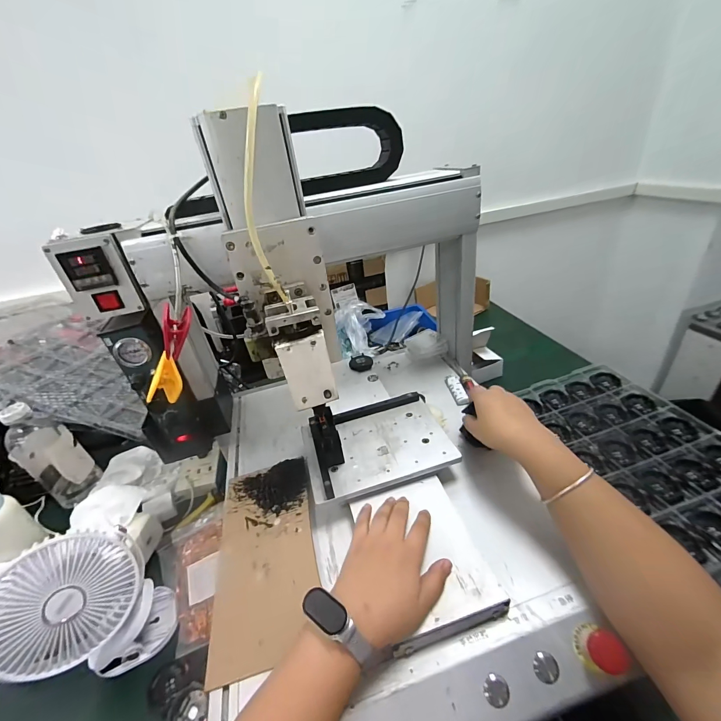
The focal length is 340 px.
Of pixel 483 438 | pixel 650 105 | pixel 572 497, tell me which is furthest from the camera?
pixel 650 105

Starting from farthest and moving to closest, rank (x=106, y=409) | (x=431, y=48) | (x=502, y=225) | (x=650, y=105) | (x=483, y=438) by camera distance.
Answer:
(x=502, y=225), (x=431, y=48), (x=650, y=105), (x=106, y=409), (x=483, y=438)

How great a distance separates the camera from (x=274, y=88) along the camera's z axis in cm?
157.1

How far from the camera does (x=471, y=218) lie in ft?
1.778

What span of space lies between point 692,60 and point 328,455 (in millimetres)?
1540

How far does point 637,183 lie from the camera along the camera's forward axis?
49.33 inches

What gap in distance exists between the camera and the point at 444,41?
1466mm

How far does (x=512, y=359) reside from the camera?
94.4 centimetres

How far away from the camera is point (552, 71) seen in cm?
136.7

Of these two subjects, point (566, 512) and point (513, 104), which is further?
point (513, 104)

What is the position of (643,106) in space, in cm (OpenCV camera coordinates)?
(95.9, -85.8, 115.9)

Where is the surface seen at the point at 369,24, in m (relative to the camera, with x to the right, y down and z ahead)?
(0.038, -1.374, 1.401)

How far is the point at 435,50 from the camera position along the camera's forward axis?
4.899 ft

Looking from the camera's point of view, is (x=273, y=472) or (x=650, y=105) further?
(x=650, y=105)

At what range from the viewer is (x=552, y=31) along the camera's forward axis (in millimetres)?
1291

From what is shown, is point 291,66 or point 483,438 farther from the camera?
point 291,66

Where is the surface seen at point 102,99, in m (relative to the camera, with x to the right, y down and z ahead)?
(-0.962, -0.974, 1.282)

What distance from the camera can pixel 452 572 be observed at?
13.80 inches

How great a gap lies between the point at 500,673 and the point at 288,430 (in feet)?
1.377

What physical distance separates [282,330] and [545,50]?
1.723m

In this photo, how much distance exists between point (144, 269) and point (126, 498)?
15.23 inches

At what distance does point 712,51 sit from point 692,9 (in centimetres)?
14.9

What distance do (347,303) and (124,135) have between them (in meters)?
1.192
